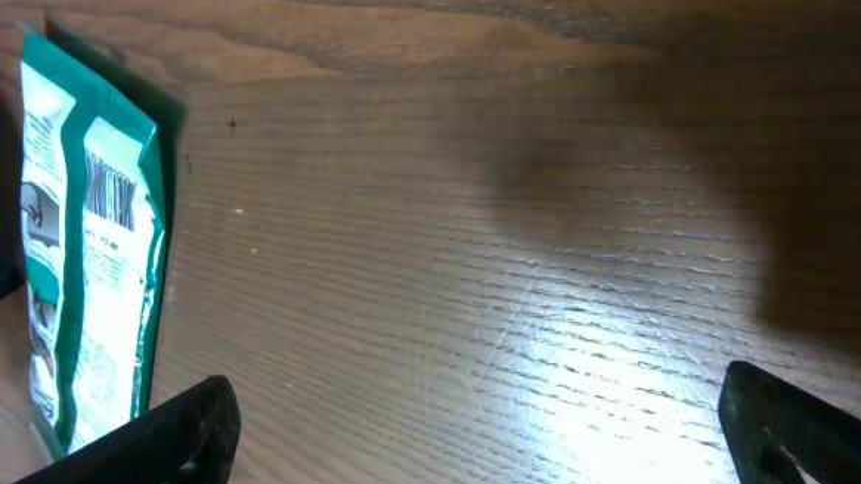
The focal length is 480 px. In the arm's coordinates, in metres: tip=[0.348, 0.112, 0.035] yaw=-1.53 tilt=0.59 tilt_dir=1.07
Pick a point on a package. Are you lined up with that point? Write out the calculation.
Package: pixel (93, 188)
Going straight down, the gripper lands at: (551, 340)
Offset right in the image ≈ -0.229 m
Offset up in the image ≈ 0.039 m
Image right, in the arm's axes = (cos(yaw), sin(yaw)) = (cos(-1.53), sin(-1.53)) = (0.041, -0.999)
Image up, in the arm's axes = (-sin(yaw), cos(yaw)) = (0.999, 0.041)
Move = offset right × image right + offset up × image up = -0.229 × (0.041, -0.999) + 0.039 × (0.999, 0.041) = (0.030, 0.230) m
New position = tip + move = (0.348, 0.112) + (0.030, 0.230) = (0.378, 0.342) m
Distance to move = √(0.030² + 0.230²) = 0.232 m
Lined up (within 0.02 m)? 0.232 ≥ 0.02, so no
